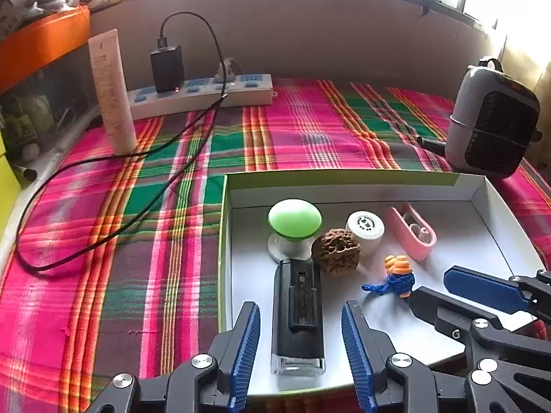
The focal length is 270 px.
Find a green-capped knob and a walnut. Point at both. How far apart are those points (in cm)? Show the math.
Green-capped knob: pixel (294, 219), depth ≈ 16.6 cm
Walnut: pixel (335, 251), depth ≈ 16.2 cm
Gap across the image ≈ 3.1 cm
Depth gap = 16.6 - 16.2 = 0.4 cm
Straight-line distance = √(gap across the image² + depth gap²) = √(3.1² + 0.4²) = 3.1 cm
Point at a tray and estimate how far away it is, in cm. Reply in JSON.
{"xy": [477, 231], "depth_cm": 21.8}
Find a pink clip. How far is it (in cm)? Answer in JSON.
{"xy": [411, 231], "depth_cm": 18.6}
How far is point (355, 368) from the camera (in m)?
0.089
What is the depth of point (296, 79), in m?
0.430
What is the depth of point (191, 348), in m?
0.141
